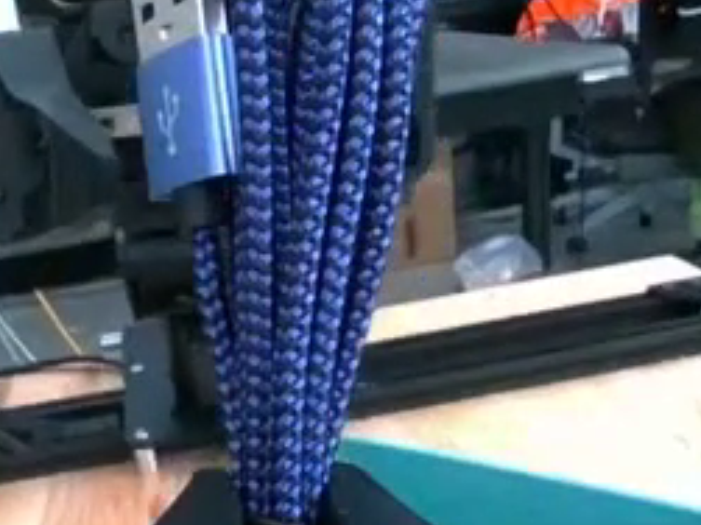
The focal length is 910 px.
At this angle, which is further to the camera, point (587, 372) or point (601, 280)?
point (601, 280)

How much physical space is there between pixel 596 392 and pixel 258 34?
1.769 feet

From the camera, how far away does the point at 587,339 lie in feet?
2.125

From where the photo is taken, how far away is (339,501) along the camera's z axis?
0.305 ft

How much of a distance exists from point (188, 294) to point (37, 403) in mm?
149

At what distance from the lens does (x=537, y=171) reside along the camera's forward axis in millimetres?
2815

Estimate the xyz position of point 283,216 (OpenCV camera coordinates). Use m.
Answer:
(-0.007, -0.005, 0.095)

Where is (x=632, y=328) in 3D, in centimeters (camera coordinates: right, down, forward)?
(18.6, 4.6, 65.5)

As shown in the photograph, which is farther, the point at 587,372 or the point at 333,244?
the point at 587,372

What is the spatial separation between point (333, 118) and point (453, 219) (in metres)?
3.427

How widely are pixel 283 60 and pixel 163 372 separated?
1.684 ft

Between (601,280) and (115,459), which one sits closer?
(115,459)

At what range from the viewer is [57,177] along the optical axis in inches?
9.50

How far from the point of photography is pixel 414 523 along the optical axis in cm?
8.8

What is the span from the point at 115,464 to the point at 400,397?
0.622ft

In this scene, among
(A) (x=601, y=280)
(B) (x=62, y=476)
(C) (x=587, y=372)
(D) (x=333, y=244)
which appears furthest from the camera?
(A) (x=601, y=280)

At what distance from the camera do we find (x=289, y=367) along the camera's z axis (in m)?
0.094

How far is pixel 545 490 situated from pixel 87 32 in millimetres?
241

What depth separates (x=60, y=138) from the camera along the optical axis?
0.777 feet

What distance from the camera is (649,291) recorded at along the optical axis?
70.5cm

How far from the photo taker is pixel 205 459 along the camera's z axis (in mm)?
547

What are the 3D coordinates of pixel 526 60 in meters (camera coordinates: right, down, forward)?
(0.183, -0.217, 1.058)

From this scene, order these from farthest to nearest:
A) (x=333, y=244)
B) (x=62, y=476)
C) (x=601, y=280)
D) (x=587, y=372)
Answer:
(x=601, y=280) → (x=587, y=372) → (x=62, y=476) → (x=333, y=244)
